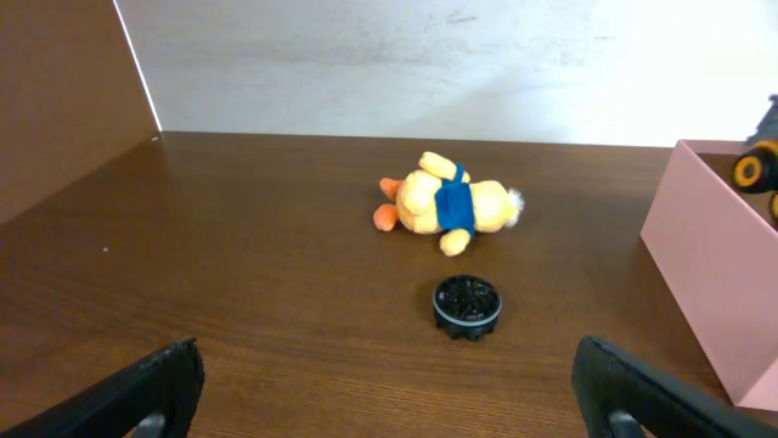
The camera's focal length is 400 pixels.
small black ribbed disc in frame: True
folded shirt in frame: False
